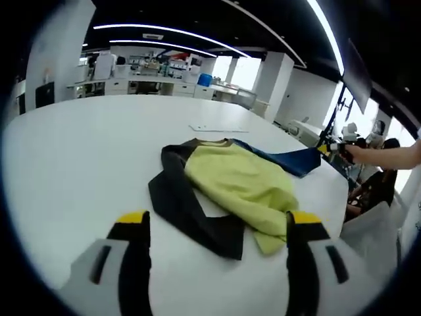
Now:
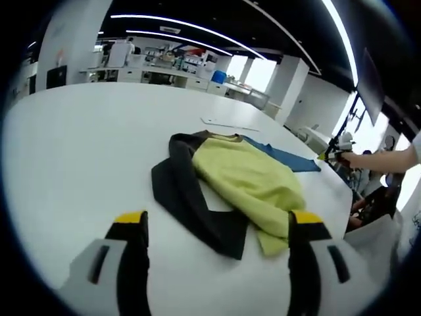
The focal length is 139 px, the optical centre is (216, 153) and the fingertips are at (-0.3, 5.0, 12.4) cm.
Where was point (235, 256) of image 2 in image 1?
[235, 257]
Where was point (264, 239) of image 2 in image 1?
[261, 239]
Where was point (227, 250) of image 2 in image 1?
[227, 252]
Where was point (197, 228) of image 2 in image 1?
[196, 234]
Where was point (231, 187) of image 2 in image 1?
[225, 192]
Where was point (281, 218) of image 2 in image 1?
[276, 218]
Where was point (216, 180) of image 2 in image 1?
[210, 188]
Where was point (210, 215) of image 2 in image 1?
[208, 221]
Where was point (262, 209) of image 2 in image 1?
[256, 211]
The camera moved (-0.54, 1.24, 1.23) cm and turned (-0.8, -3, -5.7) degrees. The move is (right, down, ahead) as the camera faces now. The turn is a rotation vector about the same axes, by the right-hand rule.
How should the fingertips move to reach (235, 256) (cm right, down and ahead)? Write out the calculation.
Same point in image 1: (235, 257)
Lens distortion: too large to triangulate
Depth ≈ 13.9 cm
Right of the camera ≈ 2.4 cm
Down from the camera ≈ 12.9 cm
From the fingertips = (right, down, depth) - fingertips = (2.4, 12.9, 13.9) - (-0.3, 5.0, 12.4) = (2.7, 7.9, 1.5) cm
Between the fingers? no
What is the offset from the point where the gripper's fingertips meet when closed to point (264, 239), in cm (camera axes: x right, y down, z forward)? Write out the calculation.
Same point in image 1: (261, 239)
Lens distortion: too large to triangulate
Depth ≈ 17.5 cm
Right of the camera ≈ 7.5 cm
Down from the camera ≈ 13.2 cm
From the fingertips = (right, down, depth) - fingertips = (7.5, 13.2, 17.5) - (-0.3, 5.0, 12.4) = (7.8, 8.2, 5.1) cm
Between the fingers? no
